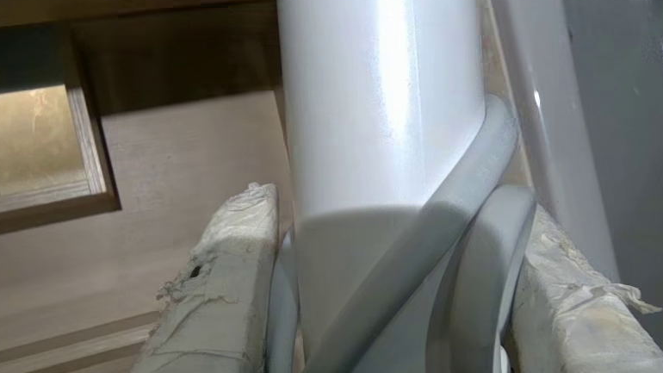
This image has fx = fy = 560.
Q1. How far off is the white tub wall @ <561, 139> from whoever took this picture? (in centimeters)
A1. 56.5 centimeters.

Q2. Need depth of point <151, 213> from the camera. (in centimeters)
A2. 77.7 centimeters.

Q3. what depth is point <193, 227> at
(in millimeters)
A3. 790 millimeters.

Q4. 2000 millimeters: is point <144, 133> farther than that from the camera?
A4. No.

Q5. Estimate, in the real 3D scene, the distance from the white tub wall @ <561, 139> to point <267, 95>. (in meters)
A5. 0.441 meters.

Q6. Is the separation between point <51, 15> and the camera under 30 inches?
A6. Yes.

